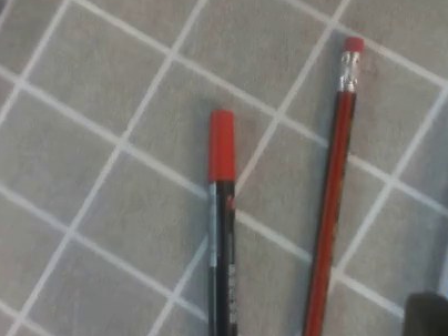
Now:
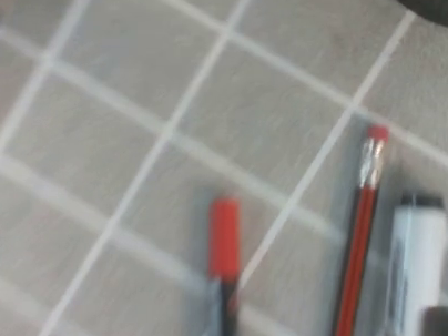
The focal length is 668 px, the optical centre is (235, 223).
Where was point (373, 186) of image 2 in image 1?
[351, 92]
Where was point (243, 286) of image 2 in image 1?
[240, 189]
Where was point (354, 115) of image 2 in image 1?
[333, 32]
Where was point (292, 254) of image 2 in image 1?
[282, 158]
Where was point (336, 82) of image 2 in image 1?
[316, 5]
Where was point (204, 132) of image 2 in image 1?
[202, 54]
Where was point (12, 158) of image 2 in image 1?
[36, 86]
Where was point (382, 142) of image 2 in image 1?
[357, 53]
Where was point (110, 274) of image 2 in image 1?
[123, 183]
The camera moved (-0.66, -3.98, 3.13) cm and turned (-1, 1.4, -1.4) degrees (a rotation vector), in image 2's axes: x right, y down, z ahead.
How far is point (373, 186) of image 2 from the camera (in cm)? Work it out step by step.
In image 1: (351, 92)
Lens distortion: small
With the camera's turn undone = (351, 92) rotated by (1, -1.4, 1.4) degrees = (338, 83)
Disparity in y = 83 - 186 = -103 px
Pixels from centre = 83 - 223 = -140 px
Depth = (focal length * move down - pixels from centre * move ahead) / disparity = (668 * (-3.98) - (-140) * 3.13) / (-103) = (-2658.64 - (-438.2)) / (-103) = -2220.44 / (-103) = 21.6 cm
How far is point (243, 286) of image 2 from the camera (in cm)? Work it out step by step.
In image 1: (240, 189)
Lens distortion: small
With the camera's turn undone = (240, 189) rotated by (1, -1.4, 1.4) degrees = (225, 177)
Disparity in y = 177 - 286 = -109 px
Pixels from centre = 177 - 223 = -46 px
Depth = (focal length * move down - pixels from centre * move ahead) / disparity = (668 * (-3.98) - (-46) * 3.13) / (-109) = (-2658.64 - (-143.98)) / (-109) = -2514.66 / (-109) = 23.1 cm
